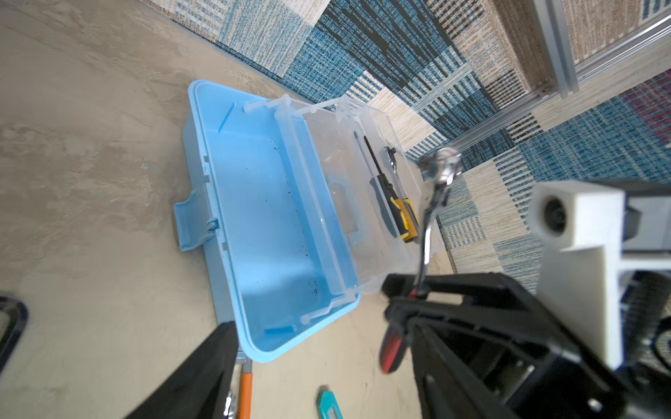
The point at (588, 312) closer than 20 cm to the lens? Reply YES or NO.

YES

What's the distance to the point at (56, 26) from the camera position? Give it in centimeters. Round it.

25

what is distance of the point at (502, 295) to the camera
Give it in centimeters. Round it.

16

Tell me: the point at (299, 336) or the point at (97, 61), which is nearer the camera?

point at (299, 336)

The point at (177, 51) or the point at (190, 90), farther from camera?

point at (177, 51)

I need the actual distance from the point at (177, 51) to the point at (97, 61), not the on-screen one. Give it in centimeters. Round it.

10

